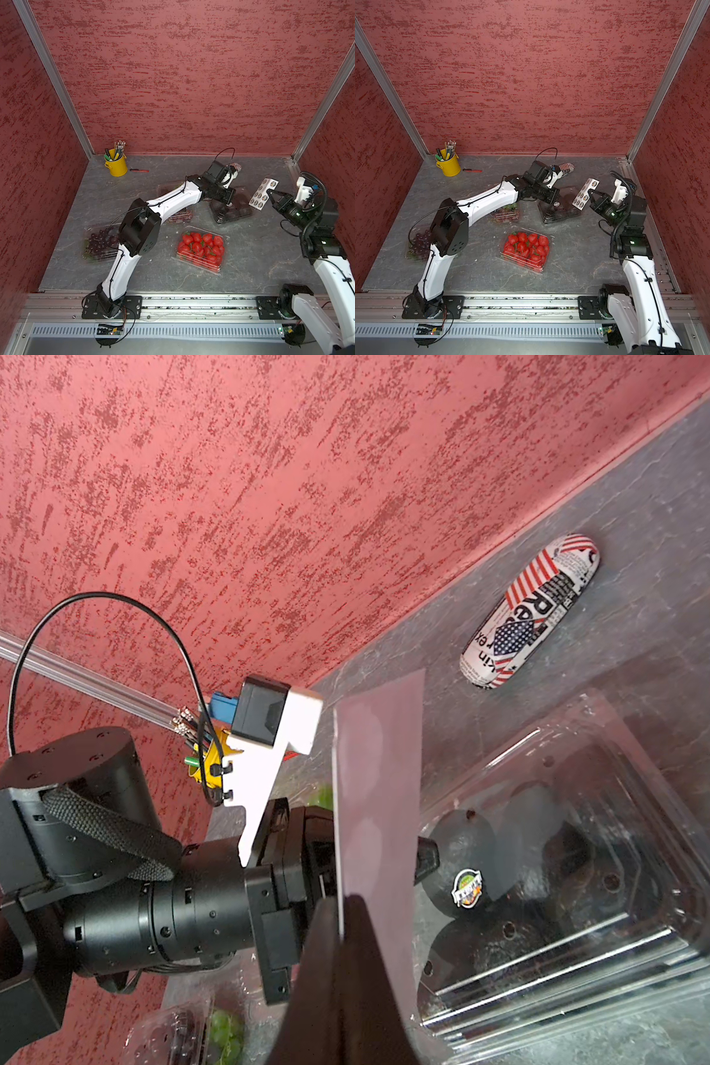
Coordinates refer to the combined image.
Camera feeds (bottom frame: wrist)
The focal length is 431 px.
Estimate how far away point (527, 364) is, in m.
0.404
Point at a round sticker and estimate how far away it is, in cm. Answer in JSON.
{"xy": [467, 887], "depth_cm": 27.5}
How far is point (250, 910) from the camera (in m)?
0.206
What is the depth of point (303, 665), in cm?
80.2
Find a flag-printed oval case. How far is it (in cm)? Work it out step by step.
Location: (530, 611)
Edges: (505, 591), (553, 629)
Size in the image = sqrt((553 - 505)^2 + (629 - 591)^2) = 61 px
True size ≈ 5.7 cm
Distance = focal length * true size / size in the image = 431 * 5.7 / 61 = 40.3 cm
